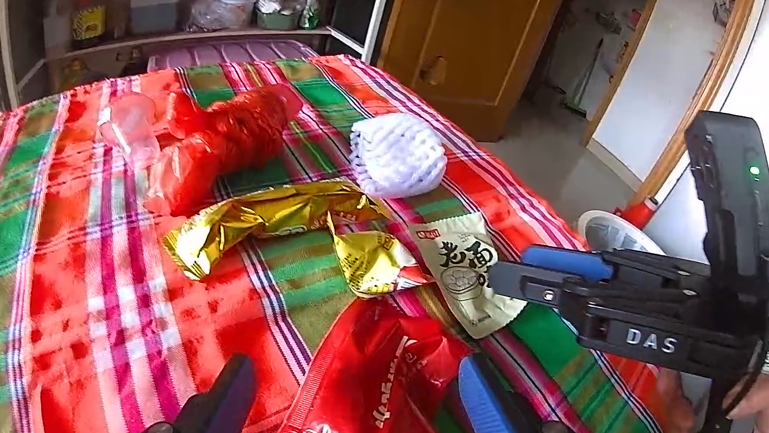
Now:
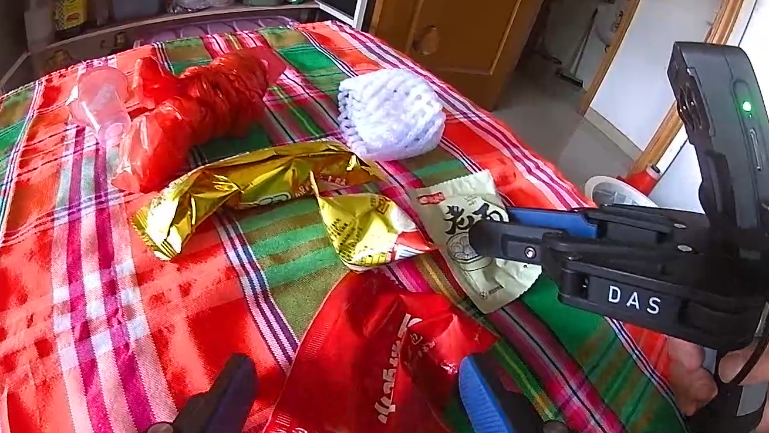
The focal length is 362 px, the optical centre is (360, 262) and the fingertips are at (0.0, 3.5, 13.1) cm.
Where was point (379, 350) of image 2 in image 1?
[378, 366]
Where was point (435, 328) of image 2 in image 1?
[427, 348]
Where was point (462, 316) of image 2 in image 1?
[453, 340]
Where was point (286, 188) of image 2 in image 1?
[304, 221]
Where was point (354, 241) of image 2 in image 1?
[362, 273]
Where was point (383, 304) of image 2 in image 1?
[383, 327]
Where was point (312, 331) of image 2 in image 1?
[323, 348]
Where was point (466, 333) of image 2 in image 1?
[455, 354]
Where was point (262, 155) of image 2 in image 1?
[284, 193]
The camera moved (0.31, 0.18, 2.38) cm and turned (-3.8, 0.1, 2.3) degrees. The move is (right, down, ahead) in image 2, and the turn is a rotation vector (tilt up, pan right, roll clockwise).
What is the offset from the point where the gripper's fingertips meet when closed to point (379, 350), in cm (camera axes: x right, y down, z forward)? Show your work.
Match in image 1: (378, 366)
Lens distortion: too large to triangulate
Depth: about 12.1 cm
Right of the camera = (x - centre x) * depth / focal length = (379 - 360) * 12.1 / 362 = 0.6 cm
Down from the camera = (y - centre y) * depth / focal length = (350 - 262) * 12.1 / 362 = 2.9 cm
From the fingertips = (right, down, depth) - fingertips = (0.6, 2.9, 12.1) - (0.0, 3.5, 13.1) = (0.6, -0.6, -1.0) cm
Between the fingers? yes
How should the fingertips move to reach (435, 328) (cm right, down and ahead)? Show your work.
Match in image 1: (427, 348)
Lens distortion: small
Without the rotation = (427, 348) rotated by (3.8, -0.1, -2.3) degrees = (428, 320)
Disparity in y = 320 - 328 = -8 px, too small to triangulate
Depth: about 12.9 cm
Right of the camera = (x - centre x) * depth / focal length = (435 - 360) * 12.9 / 362 = 2.7 cm
Down from the camera = (y - centre y) * depth / focal length = (328 - 262) * 12.9 / 362 = 2.4 cm
From the fingertips = (right, down, depth) - fingertips = (2.7, 2.4, 12.9) - (0.0, 3.5, 13.1) = (2.7, -1.1, -0.2) cm
Between the fingers? maybe
